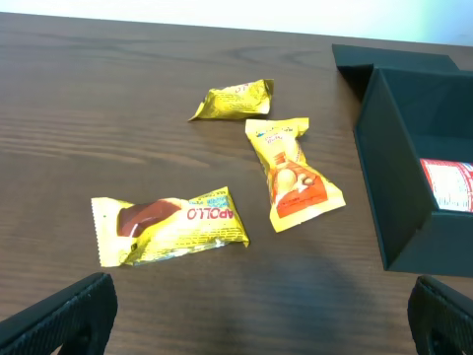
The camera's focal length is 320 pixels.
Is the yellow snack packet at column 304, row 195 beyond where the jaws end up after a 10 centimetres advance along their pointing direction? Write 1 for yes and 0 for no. 1
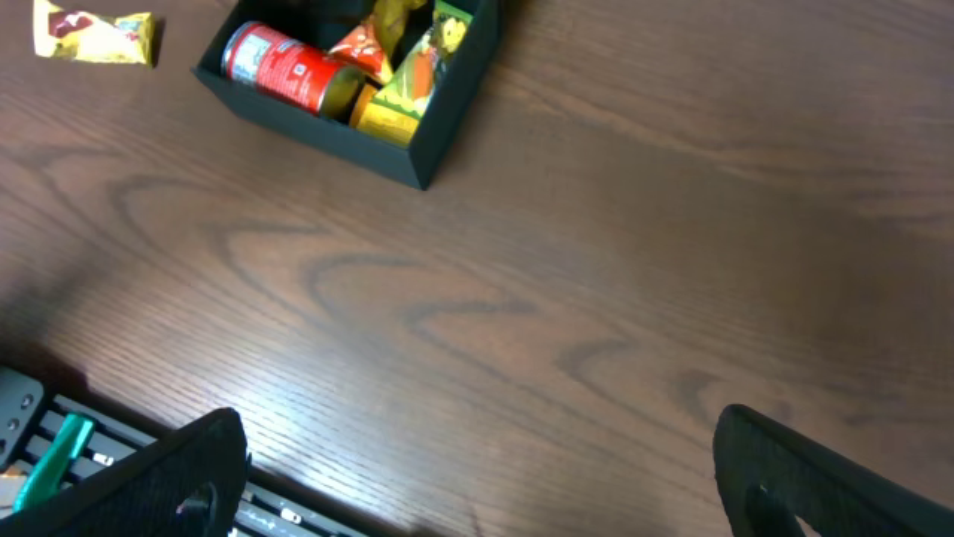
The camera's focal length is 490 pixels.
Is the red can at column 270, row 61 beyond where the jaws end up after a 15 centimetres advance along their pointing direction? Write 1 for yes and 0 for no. 1
